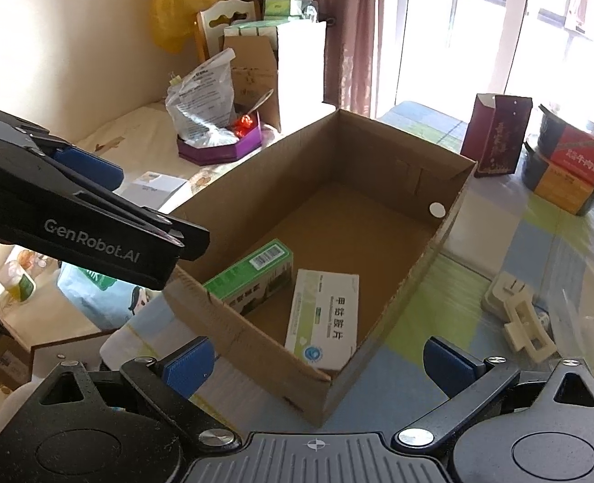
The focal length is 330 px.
Would you say the checked tablecloth at (590, 252) or the spot at (348, 354) is farther from the camera?
the checked tablecloth at (590, 252)
I want to know how far the spot at (57, 80) is from the camera.
41.9 inches
The spot at (395, 93) closer than the spot at (357, 298)?
nope
Work out how far the spot at (365, 294) is from the camera's viewpoint.
15.6 inches
What distance separates the spot at (357, 298) from the checked tablecloth at (590, 252)?
17.9 inches
How much distance lies between the spot at (306, 297) and the spot at (57, 80), point to point?
57.5 inches
For the log: distance between the spot at (296, 291) and the spot at (348, 354)?
3.7 inches
Depth estimate for the spot at (296, 291), please.
14.6 inches
